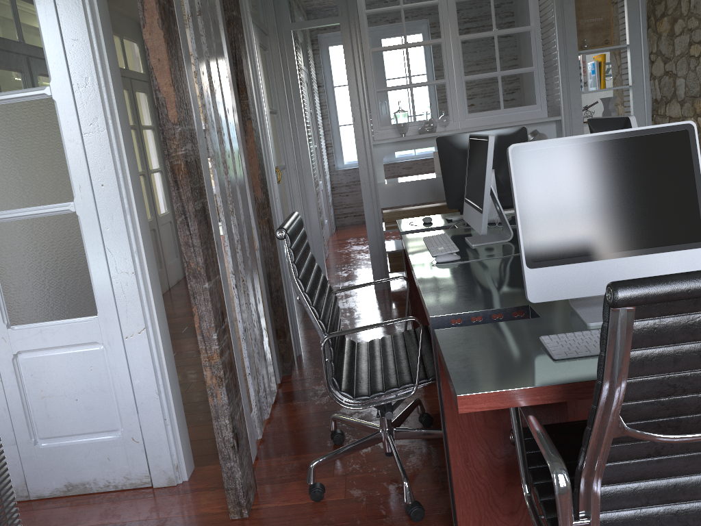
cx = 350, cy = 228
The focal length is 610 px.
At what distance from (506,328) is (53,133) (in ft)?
5.77

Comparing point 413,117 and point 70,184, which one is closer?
point 70,184

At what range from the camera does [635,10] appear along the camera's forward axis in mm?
4591

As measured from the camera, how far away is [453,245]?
8.84 feet

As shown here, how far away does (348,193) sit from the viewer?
341 inches

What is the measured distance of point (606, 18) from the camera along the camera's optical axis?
4741 millimetres

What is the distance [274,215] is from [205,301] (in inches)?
60.9

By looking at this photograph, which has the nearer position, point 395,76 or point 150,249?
point 150,249

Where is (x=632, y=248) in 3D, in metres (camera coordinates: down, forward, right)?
(0.05, 1.56, 0.73)

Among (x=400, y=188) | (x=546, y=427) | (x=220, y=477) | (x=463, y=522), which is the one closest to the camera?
(x=546, y=427)

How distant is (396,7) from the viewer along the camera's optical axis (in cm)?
497

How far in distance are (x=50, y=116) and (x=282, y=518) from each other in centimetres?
168

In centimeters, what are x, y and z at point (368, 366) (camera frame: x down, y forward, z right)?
(52, 229, 7)

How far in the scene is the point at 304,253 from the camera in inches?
89.3

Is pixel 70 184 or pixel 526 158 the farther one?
pixel 70 184

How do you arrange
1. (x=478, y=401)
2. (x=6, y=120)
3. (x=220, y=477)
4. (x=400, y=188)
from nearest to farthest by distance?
(x=478, y=401), (x=6, y=120), (x=220, y=477), (x=400, y=188)

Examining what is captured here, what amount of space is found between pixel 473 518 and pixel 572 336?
0.65 metres

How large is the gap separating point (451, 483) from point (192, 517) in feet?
3.25

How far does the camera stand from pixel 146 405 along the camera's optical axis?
2.39 m

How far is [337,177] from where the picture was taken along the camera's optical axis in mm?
8622

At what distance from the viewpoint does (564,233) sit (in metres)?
1.57

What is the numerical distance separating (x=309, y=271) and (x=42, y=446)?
133cm

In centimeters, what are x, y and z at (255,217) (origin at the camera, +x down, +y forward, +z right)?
(-6, 319, -50)
